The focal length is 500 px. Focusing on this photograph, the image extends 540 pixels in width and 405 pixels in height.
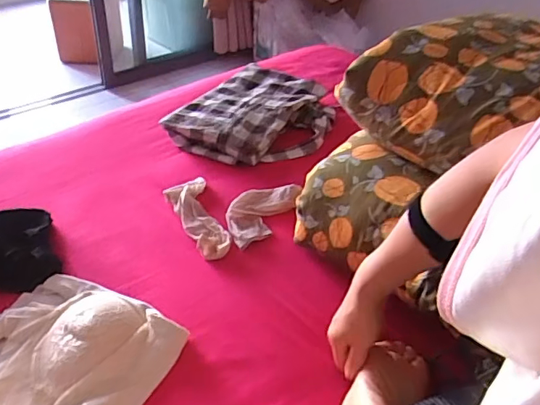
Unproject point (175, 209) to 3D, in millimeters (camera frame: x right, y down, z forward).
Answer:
(-149, 11, 786)

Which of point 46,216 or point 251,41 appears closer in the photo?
point 46,216

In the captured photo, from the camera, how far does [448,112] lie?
0.58m

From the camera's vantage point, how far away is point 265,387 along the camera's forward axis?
590mm

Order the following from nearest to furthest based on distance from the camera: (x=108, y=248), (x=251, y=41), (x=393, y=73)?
(x=393, y=73)
(x=108, y=248)
(x=251, y=41)

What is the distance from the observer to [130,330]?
599 mm

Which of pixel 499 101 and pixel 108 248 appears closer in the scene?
pixel 499 101

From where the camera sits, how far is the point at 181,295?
2.188ft

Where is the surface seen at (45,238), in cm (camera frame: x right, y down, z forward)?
(-32.3, 5.1, 70.9)

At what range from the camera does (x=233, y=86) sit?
3.448 feet

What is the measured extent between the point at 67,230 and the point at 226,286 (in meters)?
0.26

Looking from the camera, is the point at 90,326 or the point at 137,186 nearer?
the point at 90,326

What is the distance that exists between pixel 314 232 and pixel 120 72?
161.6 centimetres

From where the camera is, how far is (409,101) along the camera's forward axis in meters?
0.61

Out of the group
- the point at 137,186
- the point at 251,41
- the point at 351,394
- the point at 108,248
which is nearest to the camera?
the point at 351,394

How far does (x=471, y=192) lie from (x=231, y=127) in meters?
0.54

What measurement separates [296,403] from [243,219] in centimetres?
28.3

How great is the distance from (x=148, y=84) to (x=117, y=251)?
146.0cm

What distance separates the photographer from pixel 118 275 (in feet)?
2.28

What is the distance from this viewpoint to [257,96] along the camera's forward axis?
3.314 feet

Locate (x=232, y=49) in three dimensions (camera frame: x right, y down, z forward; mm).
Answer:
(-174, -700, 2274)

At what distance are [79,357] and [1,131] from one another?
5.340ft

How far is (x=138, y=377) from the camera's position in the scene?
0.57 meters
